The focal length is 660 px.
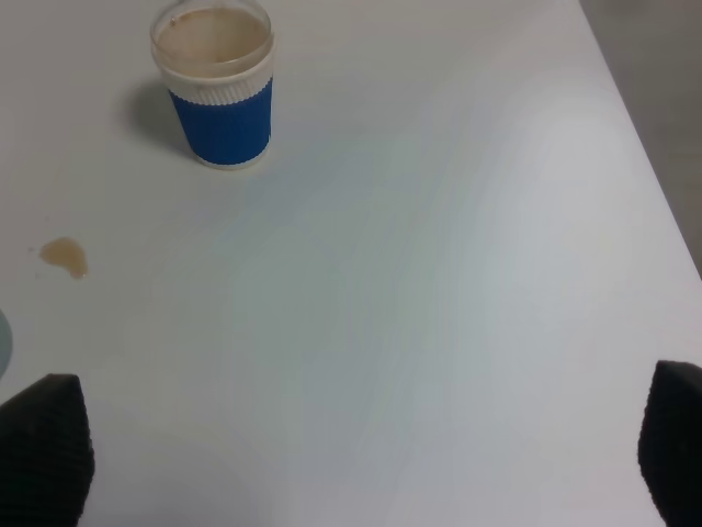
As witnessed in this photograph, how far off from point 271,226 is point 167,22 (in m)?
0.142

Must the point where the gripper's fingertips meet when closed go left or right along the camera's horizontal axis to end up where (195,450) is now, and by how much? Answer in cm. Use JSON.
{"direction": "left", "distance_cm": 8.2}

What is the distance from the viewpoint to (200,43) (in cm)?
43.5

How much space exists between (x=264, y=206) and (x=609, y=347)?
23.0cm

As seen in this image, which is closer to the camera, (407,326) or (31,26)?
(407,326)

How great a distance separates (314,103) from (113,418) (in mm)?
277

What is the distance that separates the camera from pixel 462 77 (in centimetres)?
53.1

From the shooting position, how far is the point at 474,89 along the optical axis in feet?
1.716

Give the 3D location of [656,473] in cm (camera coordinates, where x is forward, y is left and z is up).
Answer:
(11.7, -5.4, -3.6)

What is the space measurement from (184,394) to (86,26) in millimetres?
359

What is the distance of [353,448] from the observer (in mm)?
340

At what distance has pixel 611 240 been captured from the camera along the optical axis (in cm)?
43.0

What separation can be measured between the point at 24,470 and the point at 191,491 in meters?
0.242

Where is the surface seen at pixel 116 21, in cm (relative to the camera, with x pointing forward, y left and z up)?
(56.3, 19.6, 20.7)

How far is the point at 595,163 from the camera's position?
0.474m

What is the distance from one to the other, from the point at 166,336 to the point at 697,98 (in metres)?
0.717

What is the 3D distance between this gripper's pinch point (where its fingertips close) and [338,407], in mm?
238

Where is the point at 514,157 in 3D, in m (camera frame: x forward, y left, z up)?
(0.476, -0.119, 0.079)

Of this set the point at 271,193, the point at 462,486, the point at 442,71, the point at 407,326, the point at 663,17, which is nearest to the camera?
the point at 462,486

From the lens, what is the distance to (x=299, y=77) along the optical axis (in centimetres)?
52.6

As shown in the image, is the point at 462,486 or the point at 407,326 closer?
the point at 462,486

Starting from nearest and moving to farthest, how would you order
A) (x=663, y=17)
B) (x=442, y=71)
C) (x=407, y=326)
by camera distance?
1. (x=407, y=326)
2. (x=442, y=71)
3. (x=663, y=17)

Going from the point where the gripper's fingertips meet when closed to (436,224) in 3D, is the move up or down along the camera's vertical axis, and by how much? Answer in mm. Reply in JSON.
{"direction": "up", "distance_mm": 59}

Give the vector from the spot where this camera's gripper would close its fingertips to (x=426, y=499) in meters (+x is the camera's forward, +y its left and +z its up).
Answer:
(0.206, -0.033, -0.083)

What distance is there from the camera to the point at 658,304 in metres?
0.400

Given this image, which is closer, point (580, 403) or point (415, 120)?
point (580, 403)

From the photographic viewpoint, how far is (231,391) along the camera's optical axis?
358 millimetres
